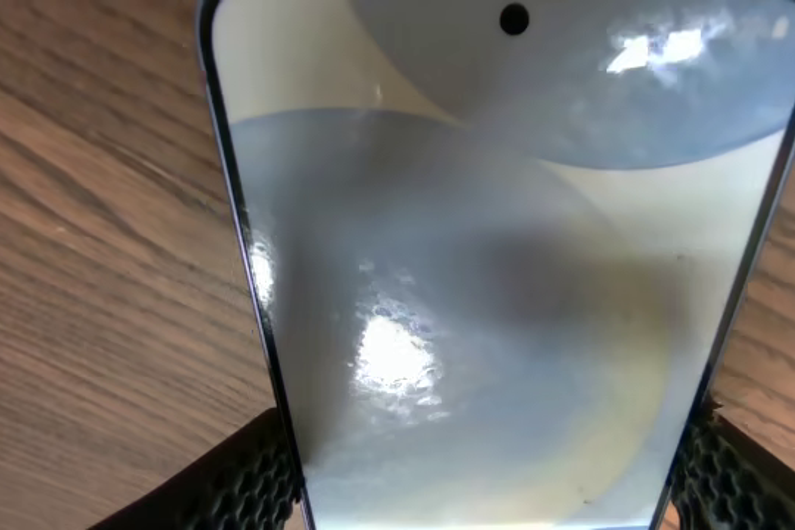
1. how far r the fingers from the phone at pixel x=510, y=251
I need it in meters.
0.045 meters
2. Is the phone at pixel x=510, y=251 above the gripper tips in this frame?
yes
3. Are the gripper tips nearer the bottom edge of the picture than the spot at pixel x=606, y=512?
no
